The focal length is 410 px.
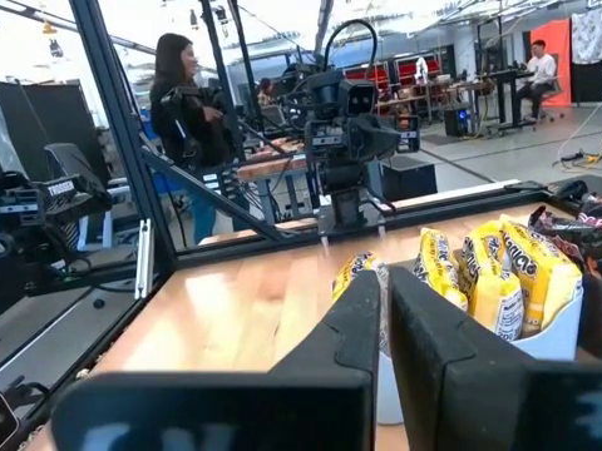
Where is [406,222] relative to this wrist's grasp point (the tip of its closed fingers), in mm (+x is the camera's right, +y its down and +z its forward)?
(178, -25, 641)

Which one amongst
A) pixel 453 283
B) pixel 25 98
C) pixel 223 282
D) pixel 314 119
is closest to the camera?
pixel 453 283

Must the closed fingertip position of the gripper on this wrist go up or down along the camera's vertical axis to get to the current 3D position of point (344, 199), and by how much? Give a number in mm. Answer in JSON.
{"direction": "up", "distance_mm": 67}

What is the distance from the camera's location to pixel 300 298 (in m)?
0.563

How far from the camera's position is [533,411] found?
1.42 inches

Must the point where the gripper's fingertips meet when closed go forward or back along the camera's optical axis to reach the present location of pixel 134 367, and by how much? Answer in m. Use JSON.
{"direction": "forward", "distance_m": 0.383}

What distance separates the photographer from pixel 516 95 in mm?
4331

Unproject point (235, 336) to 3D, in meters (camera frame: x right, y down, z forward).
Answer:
(-0.079, 0.135, 0.506)

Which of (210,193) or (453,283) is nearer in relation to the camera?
(453,283)

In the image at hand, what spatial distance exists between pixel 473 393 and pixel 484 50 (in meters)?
5.130

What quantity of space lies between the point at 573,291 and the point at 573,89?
16.238 feet

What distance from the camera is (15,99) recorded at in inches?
90.77

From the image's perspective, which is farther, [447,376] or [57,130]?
[57,130]

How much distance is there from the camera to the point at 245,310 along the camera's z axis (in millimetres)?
568

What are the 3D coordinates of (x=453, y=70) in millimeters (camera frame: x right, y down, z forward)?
(1714, -1743, 4444)

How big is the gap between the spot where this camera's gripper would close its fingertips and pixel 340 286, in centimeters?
23.9

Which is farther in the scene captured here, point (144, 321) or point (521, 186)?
point (521, 186)

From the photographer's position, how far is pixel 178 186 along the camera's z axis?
0.779 metres

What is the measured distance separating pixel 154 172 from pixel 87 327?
29.6cm

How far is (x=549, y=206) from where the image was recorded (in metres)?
0.680

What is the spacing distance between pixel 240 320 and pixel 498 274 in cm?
34.9

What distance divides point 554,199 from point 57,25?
409.4 cm

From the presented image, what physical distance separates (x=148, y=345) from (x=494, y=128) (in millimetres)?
4805

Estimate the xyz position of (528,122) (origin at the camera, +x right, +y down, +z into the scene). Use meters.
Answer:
(2.581, -1.176, 4.401)

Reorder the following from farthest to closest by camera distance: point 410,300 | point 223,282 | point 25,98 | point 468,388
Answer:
point 25,98 > point 223,282 > point 410,300 > point 468,388

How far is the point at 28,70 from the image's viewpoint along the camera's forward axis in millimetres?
3511

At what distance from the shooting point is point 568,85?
13.634ft
